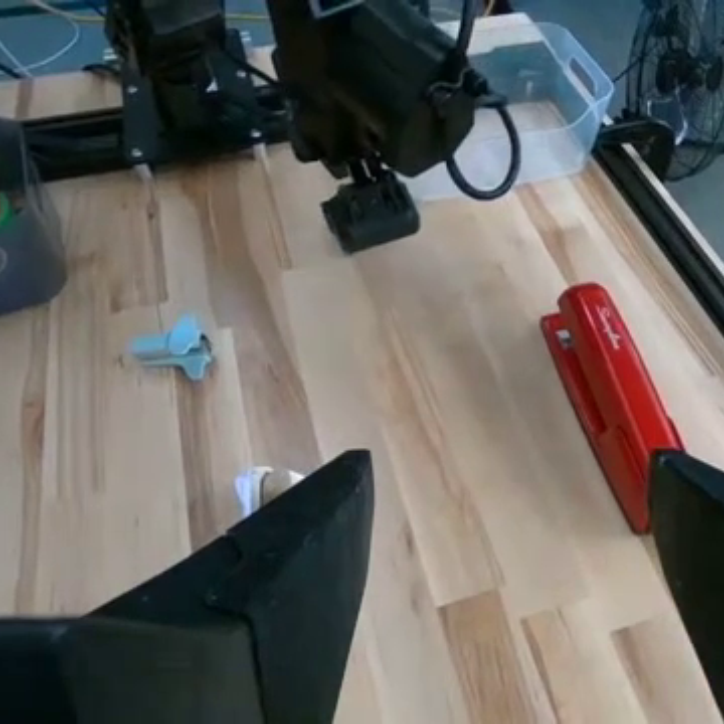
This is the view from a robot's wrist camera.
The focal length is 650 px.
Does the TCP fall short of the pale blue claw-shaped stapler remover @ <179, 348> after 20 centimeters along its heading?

yes

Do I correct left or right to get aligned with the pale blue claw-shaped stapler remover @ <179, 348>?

Left.

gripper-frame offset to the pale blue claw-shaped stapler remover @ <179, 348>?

20.6 centimeters to the left, 9.4 centimeters down, 33.1 centimeters forward.

